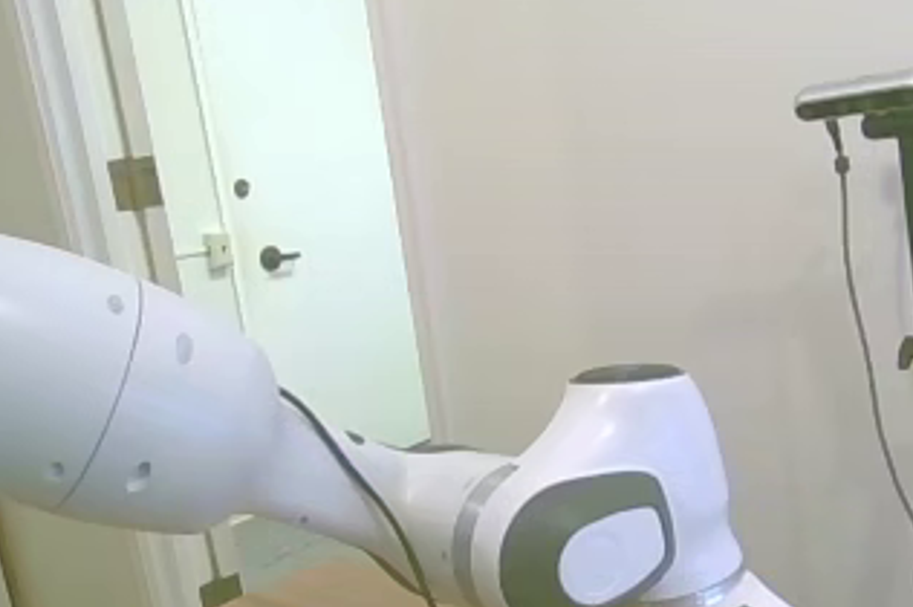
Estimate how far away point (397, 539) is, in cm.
67.2
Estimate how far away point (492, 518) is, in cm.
60.0
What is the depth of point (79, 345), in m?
0.449
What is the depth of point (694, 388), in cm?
65.1
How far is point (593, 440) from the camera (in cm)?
62.0
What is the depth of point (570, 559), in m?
0.587
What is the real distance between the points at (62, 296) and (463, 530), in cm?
25.1
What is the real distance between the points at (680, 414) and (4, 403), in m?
0.353
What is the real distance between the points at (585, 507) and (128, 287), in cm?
24.9
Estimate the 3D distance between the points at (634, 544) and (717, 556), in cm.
7.8
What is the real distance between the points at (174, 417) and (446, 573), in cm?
21.8
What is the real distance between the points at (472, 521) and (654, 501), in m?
0.098
